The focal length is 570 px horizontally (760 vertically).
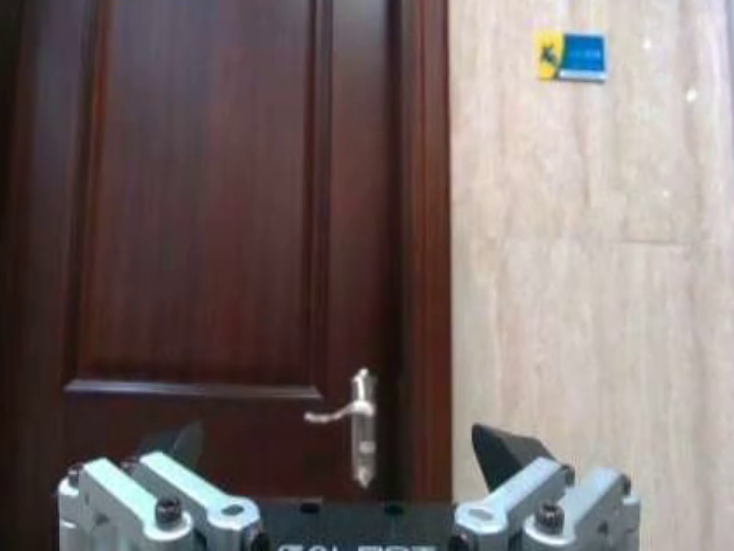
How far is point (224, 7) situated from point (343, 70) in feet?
0.749

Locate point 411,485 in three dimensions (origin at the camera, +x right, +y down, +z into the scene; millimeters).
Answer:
(62, 231, 859)

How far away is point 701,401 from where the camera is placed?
3.167 ft

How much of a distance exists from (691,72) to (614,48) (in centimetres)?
14.0

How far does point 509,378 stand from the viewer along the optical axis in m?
0.907

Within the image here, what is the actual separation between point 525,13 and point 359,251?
403mm

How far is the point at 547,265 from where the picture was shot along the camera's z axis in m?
0.933

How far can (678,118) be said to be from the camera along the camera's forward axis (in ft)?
3.285

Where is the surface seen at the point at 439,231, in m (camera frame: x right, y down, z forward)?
(0.108, -0.051, 0.888)

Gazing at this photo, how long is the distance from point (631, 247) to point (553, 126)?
0.192m

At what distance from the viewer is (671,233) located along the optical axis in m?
0.979

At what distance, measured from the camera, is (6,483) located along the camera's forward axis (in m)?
0.866

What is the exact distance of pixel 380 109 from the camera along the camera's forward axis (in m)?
1.006

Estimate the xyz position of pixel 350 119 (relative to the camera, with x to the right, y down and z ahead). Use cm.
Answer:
(-3.2, -20.5, 99.9)

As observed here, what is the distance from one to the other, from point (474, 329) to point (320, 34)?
0.468 meters

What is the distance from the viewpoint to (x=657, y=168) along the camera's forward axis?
985mm

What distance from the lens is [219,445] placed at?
925mm

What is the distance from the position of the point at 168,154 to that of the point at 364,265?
0.366m
